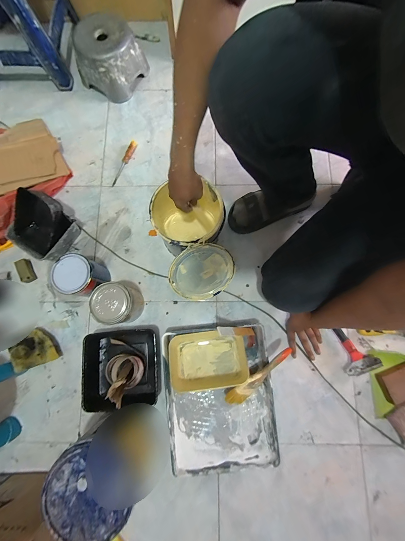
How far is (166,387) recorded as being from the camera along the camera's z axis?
1.986 ft

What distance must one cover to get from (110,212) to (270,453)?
857 millimetres

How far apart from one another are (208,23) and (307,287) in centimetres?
48.8

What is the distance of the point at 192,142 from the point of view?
420 millimetres

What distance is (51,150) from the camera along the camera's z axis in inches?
31.08

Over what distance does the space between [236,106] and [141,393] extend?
2.346ft

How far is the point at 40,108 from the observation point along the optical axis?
2.828ft

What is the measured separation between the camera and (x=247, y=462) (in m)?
0.600

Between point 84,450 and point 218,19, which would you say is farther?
point 84,450

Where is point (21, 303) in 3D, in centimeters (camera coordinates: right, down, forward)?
(-56.8, 10.3, 71.3)

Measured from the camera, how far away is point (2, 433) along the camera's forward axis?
61.7cm

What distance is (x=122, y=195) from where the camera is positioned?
78.3cm

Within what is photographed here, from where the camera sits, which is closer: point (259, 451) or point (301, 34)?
point (301, 34)

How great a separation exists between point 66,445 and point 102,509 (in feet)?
0.908

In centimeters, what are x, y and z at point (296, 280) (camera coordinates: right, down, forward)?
(22.0, 2.2, 53.1)

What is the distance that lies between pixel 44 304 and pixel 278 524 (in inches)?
36.37

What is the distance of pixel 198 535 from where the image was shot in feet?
1.993

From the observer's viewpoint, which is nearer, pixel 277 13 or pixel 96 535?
pixel 277 13

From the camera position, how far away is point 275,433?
59.7 centimetres

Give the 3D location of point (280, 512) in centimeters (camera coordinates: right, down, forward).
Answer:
(21.3, 66.1, 62.1)

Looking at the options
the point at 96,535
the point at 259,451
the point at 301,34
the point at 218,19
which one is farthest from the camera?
the point at 259,451

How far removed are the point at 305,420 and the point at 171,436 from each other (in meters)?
0.383

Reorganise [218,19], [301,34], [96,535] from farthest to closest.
[96,535]
[218,19]
[301,34]
